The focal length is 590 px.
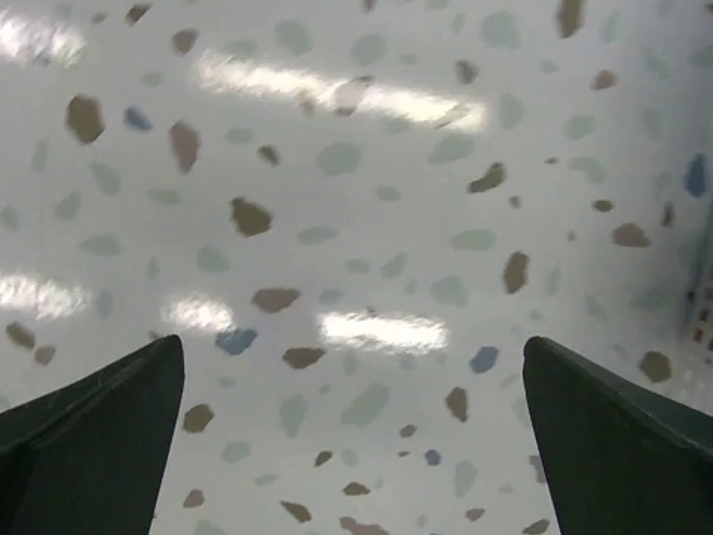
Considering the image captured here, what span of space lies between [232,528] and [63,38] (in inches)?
9.18

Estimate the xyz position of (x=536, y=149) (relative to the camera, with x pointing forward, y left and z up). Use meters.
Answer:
(0.275, -0.084, 0.055)

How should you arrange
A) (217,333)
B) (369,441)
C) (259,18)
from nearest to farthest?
1. (259,18)
2. (217,333)
3. (369,441)

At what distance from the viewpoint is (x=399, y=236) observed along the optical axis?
10.73 inches

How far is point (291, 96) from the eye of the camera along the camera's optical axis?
0.829 ft

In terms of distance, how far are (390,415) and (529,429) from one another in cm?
7.5

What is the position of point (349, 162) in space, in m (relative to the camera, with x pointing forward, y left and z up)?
(0.262, 0.003, 0.046)

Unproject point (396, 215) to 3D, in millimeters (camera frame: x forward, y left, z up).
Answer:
(270, -18, 24)

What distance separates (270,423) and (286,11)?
18.4 cm

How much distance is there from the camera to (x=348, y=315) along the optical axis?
0.905 ft

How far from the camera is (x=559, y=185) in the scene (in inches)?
11.02

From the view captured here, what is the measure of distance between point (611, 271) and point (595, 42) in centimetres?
10.9

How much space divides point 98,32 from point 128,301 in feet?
0.366

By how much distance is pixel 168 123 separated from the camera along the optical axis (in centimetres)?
24.7

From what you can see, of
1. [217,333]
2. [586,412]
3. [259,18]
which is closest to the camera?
[586,412]

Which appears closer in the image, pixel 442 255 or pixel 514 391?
pixel 442 255

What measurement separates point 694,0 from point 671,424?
0.260 m

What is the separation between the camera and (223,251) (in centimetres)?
26.1

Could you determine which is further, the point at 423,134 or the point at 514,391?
the point at 514,391

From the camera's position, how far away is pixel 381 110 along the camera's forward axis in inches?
10.24

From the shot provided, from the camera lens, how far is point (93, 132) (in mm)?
243

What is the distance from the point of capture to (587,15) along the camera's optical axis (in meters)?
0.266

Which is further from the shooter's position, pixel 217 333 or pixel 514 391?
pixel 514 391
